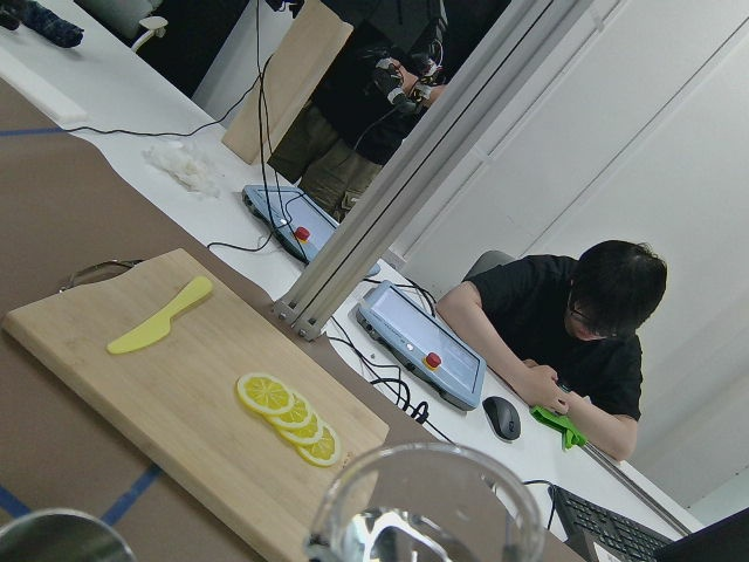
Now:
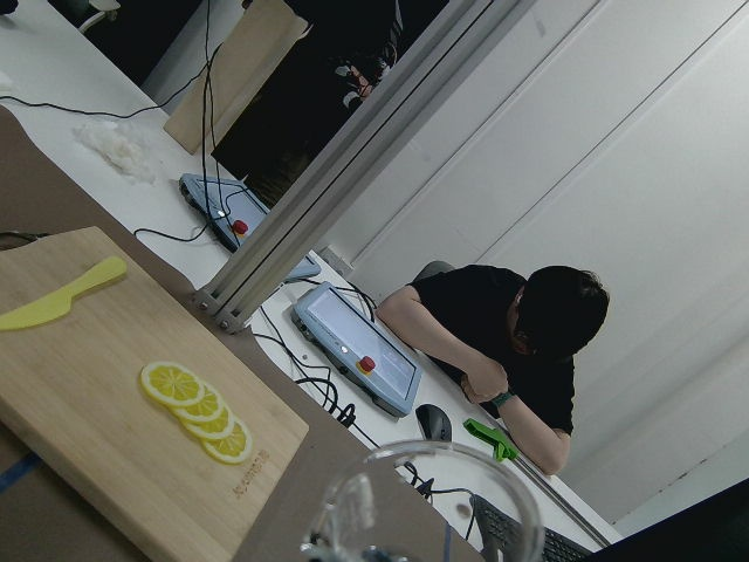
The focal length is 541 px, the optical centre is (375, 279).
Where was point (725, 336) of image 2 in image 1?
out of view
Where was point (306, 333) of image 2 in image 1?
[371, 332]
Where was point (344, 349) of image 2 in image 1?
[410, 346]
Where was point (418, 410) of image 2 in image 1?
[485, 402]
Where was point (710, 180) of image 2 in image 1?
out of view
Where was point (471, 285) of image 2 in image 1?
[529, 274]
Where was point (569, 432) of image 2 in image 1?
[636, 417]
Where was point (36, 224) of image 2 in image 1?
[129, 249]
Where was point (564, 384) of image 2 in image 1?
[631, 366]
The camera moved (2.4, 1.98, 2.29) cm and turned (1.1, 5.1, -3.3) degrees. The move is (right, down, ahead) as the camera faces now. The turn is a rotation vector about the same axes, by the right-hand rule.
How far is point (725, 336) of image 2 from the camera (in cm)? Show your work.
In image 1: out of view, so can't triangulate
Depth by eye ~ 224.1 cm
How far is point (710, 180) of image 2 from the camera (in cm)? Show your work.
In image 1: out of view, so can't triangulate
Depth by eye ~ 228.9 cm
